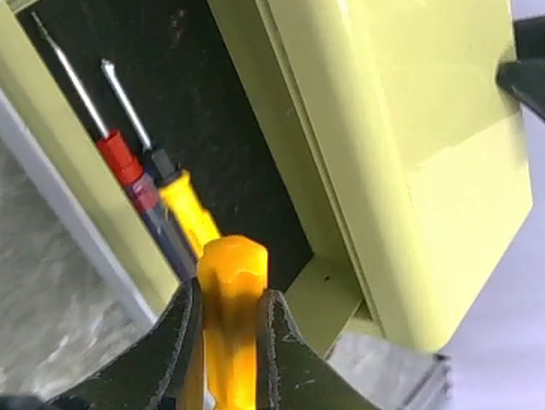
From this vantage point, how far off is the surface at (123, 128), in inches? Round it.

11 inches

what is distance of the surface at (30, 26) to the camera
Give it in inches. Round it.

9 inches

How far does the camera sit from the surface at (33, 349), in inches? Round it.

13 inches

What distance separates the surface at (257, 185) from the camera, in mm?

346 millimeters

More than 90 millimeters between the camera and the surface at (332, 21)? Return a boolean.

true

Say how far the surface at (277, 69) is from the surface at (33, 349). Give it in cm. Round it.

20 centimeters

